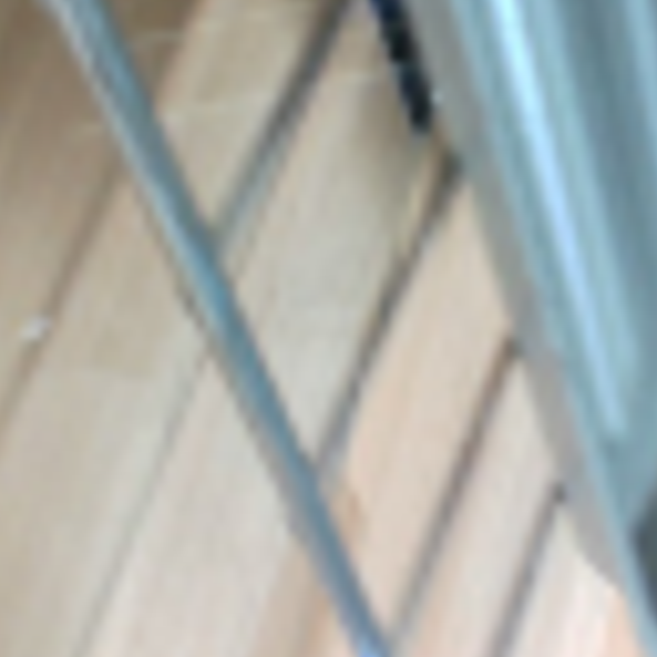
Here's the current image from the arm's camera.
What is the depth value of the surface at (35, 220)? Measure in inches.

7.8 inches

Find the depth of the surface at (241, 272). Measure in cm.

24.6 centimeters

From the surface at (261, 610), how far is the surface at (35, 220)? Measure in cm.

9.1 centimeters

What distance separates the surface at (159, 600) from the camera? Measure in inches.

9.2 inches

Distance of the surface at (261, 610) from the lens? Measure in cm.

26.2 centimeters

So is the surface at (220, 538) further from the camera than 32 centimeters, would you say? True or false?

false

